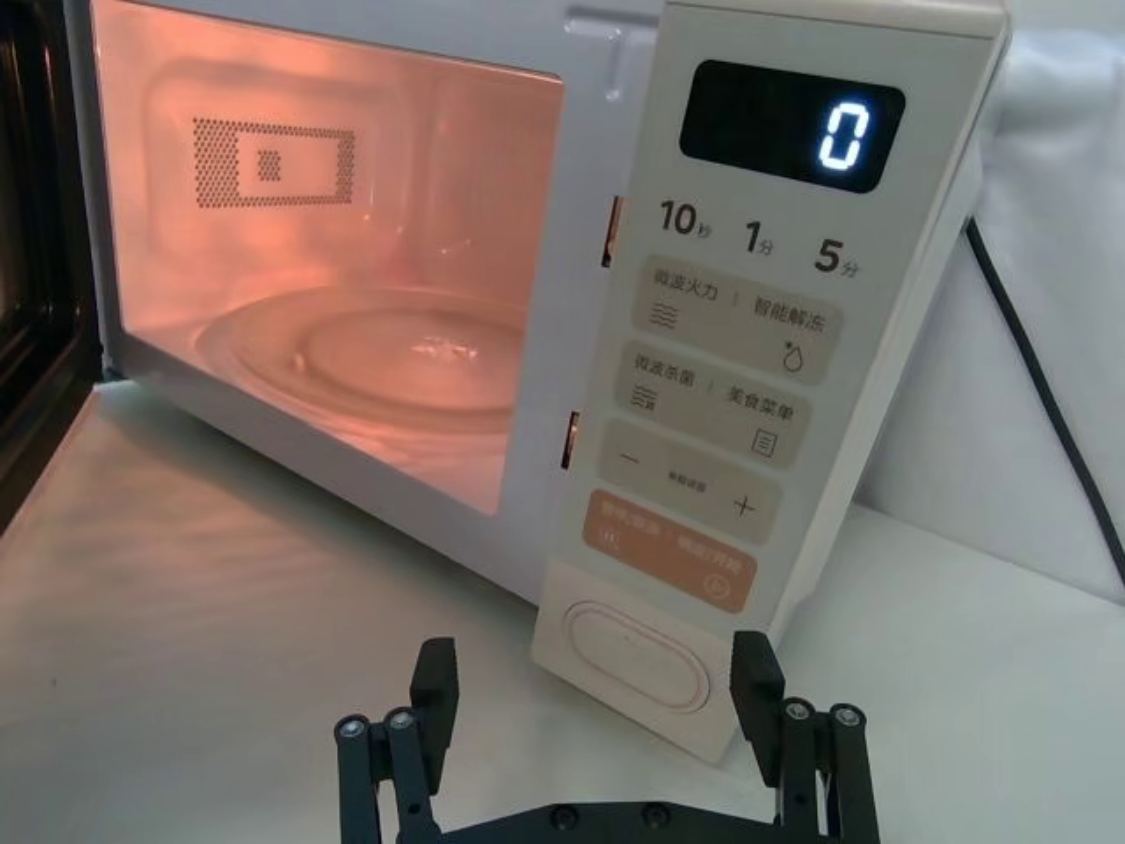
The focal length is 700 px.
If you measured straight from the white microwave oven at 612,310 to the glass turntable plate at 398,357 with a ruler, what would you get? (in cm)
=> 26.1 cm
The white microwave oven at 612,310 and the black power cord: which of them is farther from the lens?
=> the black power cord
